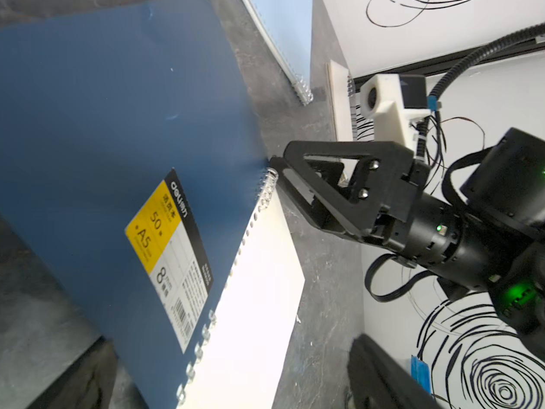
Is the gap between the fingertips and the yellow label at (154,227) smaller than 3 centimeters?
nope
